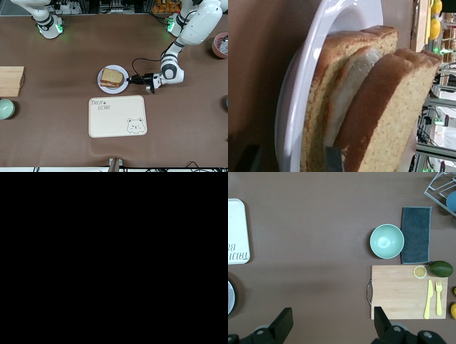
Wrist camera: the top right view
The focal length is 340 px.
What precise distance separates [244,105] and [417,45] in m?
0.78

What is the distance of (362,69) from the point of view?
22.6 centimetres

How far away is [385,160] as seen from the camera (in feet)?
0.79

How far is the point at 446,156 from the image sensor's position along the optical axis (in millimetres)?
1483

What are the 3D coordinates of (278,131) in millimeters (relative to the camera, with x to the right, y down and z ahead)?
(-36, 25, 193)

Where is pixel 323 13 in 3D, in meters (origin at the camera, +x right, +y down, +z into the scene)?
(-0.009, -0.036, 0.167)

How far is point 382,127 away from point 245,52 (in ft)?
0.28

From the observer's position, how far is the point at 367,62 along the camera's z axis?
0.776ft

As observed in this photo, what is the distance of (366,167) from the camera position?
202mm

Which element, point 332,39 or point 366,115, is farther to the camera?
point 332,39

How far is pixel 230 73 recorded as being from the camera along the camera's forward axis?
0.517ft

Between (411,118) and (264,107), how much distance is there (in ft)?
0.40

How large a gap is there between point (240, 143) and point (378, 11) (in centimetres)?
17.7

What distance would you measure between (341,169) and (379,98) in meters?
0.06

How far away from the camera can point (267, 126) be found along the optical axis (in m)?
0.20

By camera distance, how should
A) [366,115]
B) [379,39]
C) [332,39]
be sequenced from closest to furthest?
1. [366,115]
2. [332,39]
3. [379,39]

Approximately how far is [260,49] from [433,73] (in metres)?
0.15

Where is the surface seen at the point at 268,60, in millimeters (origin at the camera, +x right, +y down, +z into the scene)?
(-42, -14, 190)

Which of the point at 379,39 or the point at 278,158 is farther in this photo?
the point at 379,39

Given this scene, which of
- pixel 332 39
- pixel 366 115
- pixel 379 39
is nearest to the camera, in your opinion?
pixel 366 115

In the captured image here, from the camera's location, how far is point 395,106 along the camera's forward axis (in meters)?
0.20

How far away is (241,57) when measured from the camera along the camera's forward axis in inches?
6.49
